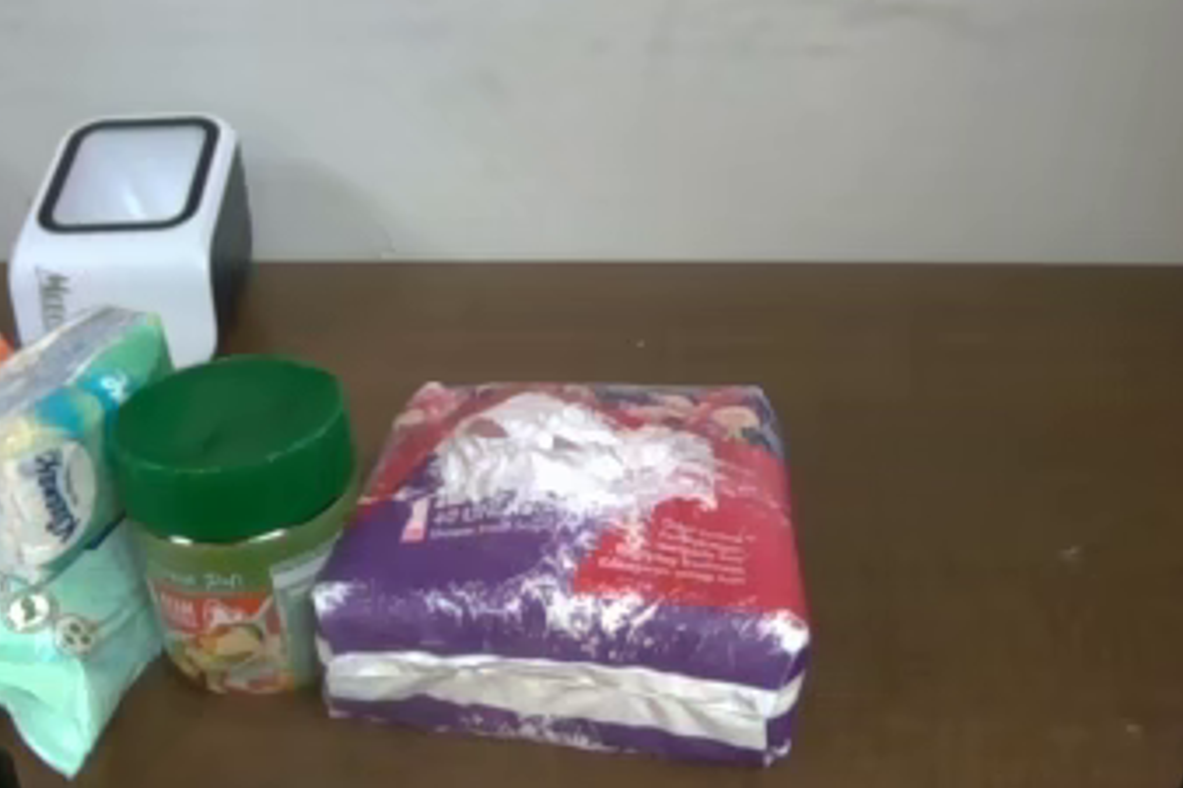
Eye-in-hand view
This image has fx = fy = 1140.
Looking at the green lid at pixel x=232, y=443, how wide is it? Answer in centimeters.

6.3 centimeters

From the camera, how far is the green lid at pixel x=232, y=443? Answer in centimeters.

31.1 centimeters

